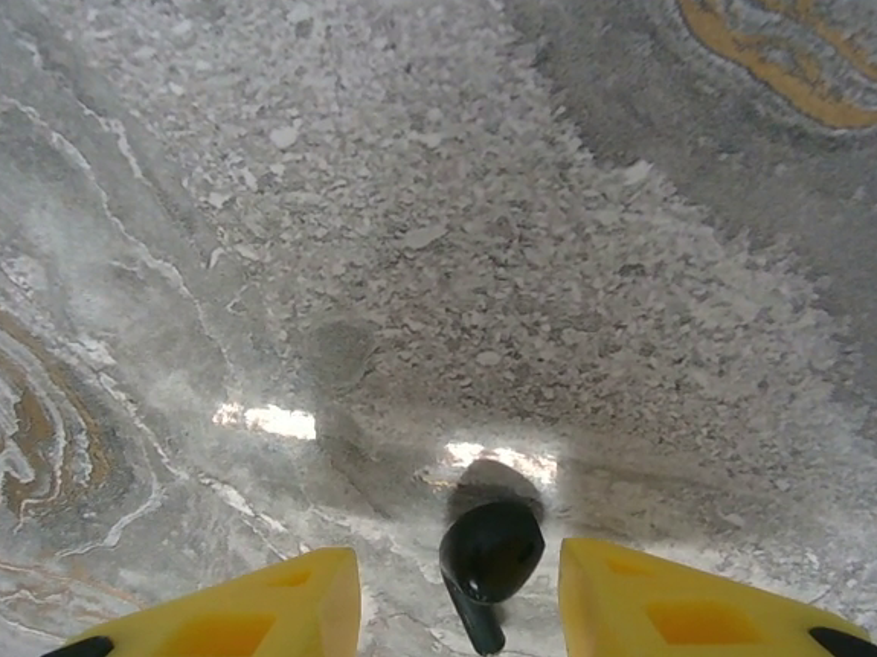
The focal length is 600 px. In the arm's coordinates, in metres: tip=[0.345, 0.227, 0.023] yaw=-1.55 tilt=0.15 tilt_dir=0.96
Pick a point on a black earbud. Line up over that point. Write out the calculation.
Black earbud: pixel (490, 557)
Going straight down, the gripper lands at: (458, 569)
Gap right in the picture ≈ 0.005 m
Gap up in the picture ≈ 0.003 m
Picture right, in the arm's axes = (cos(yaw), sin(yaw)) = (cos(-1.55), sin(-1.55)) = (0.021, -1.000)
Picture up, in the arm's axes = (-sin(yaw), cos(yaw)) = (1.000, 0.021)
Move = gap right × picture right + gap up × picture up = 0.005 × (0.021, -1.000) + 0.003 × (1.000, 0.021) = (0.003, -0.005) m
Target = tip + move = (0.345, 0.227) + (0.003, -0.005) = (0.348, 0.222) m
Length of the move = √(0.003² + (-0.005)²) = 0.006 m
Already lined up (within 0.02 m)? 0.006 < 0.02, so yes
